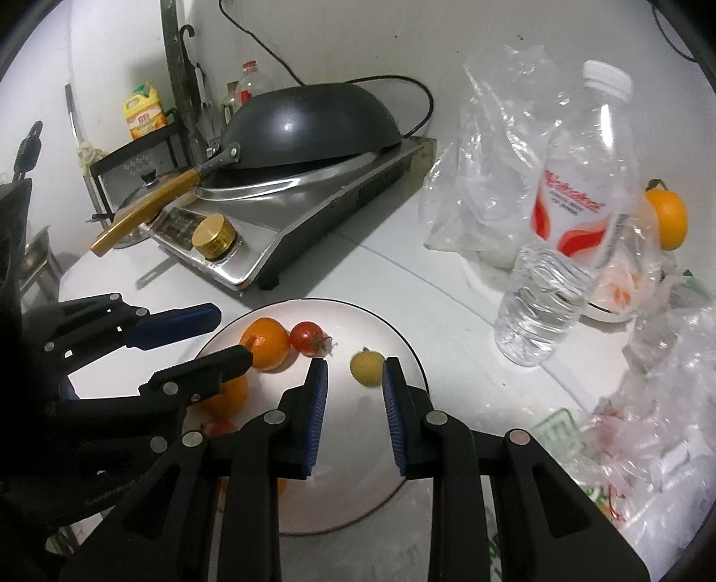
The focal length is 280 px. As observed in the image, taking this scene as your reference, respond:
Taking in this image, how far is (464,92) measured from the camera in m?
0.351

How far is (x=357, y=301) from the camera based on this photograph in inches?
10.37

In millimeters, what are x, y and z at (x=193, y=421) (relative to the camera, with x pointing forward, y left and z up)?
(157, 115, -92)

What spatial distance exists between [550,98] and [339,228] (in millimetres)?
295

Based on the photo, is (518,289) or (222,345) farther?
(222,345)

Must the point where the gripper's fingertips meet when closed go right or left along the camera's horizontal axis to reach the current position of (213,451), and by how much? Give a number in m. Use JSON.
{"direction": "left", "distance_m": 0.042}

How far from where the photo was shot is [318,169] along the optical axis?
0.284 m

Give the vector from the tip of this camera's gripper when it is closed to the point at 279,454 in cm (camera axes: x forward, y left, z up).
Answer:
(-6.3, 2.2, -0.9)

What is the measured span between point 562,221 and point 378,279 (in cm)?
19.2

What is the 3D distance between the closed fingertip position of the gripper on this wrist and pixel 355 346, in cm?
7.8

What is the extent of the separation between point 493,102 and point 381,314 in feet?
0.691

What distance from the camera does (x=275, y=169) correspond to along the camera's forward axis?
0.303 metres

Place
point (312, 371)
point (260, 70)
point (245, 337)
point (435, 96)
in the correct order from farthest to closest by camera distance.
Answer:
point (260, 70), point (435, 96), point (245, 337), point (312, 371)

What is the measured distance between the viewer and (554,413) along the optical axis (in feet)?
0.445

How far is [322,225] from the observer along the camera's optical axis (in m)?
0.298

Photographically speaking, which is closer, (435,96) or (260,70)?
(435,96)

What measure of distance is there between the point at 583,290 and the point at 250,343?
9.06 inches

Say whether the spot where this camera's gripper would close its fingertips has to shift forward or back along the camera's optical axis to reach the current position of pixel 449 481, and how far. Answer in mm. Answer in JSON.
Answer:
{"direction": "back", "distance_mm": 78}

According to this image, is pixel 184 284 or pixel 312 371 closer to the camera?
pixel 312 371

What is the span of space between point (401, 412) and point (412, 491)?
103mm

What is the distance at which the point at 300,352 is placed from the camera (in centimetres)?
20.6

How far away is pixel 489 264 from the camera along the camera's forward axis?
28.3cm

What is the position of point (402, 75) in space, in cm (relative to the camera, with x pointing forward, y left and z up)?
(38.8, -9.0, 40.0)

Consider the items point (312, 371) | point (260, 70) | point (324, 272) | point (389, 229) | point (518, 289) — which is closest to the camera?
point (312, 371)

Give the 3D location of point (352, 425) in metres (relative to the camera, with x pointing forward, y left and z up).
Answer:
(0.170, 0.001, -0.089)

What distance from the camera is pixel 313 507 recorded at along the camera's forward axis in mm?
123

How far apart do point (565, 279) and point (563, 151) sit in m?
0.076
